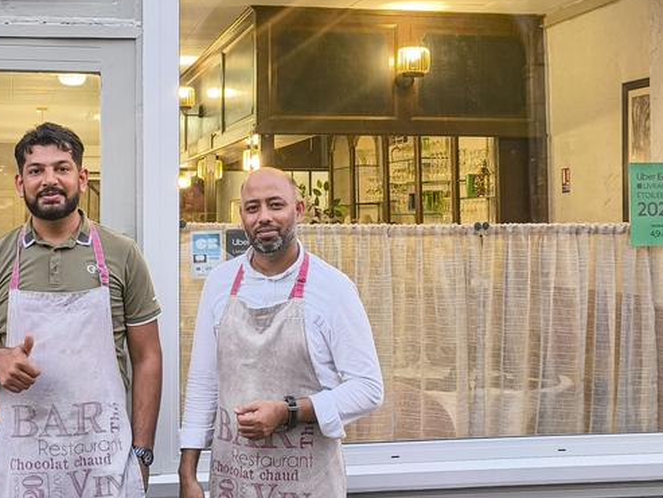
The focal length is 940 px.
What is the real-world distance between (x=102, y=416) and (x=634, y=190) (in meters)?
2.73

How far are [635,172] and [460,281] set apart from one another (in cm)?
100

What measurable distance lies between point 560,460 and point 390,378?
0.78 m

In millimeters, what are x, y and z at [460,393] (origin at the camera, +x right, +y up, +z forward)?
(540, -617, 4190)

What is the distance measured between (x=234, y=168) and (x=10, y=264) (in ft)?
4.21

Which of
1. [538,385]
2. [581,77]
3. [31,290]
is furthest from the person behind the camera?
[581,77]

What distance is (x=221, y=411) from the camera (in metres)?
3.04

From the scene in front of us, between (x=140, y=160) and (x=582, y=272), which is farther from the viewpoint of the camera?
(x=582, y=272)

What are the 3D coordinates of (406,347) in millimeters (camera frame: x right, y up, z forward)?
(311, -421, 4145)

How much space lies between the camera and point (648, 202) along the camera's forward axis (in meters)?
4.43

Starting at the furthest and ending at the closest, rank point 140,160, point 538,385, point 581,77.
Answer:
point 581,77 → point 538,385 → point 140,160

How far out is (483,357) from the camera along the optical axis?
4.24 metres

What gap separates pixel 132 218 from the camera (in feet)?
11.7

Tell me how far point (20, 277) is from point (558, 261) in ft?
8.05

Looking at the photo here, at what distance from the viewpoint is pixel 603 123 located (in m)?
5.00

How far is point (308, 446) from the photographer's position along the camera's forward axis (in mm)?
2963

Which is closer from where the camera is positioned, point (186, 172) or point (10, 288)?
point (10, 288)

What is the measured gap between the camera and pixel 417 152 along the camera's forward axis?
5.18 metres

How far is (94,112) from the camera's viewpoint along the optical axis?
11.6ft

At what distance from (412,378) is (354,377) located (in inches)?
48.3

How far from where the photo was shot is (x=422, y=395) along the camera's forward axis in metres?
4.13

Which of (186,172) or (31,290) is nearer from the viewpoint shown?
(31,290)

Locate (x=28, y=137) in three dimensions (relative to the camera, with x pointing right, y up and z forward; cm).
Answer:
(-93, 34, 277)
